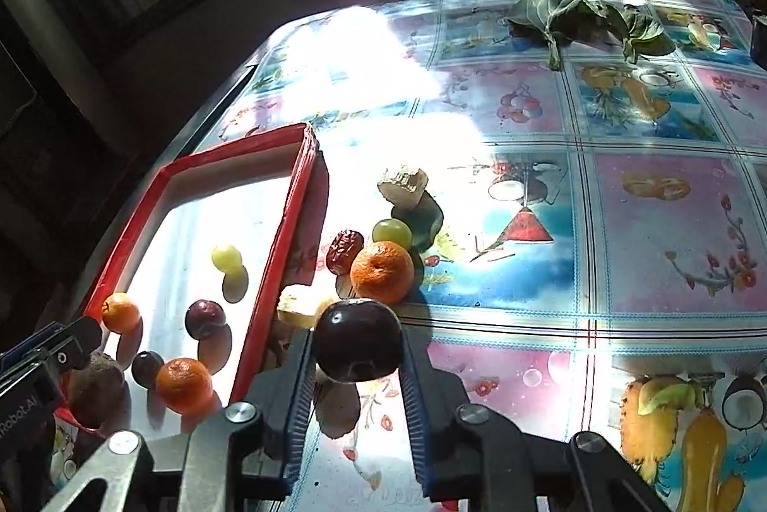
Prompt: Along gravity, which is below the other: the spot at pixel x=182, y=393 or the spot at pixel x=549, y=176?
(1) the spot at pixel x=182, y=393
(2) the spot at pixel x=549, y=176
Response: 2

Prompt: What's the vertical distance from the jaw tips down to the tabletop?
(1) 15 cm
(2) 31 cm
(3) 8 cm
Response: 3

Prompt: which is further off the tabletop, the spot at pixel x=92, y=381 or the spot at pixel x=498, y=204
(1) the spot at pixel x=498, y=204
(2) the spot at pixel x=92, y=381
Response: 2

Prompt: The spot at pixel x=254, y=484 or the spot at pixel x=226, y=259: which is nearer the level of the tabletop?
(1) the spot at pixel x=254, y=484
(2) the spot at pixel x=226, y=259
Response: 2

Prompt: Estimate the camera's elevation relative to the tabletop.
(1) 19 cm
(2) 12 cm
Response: 1

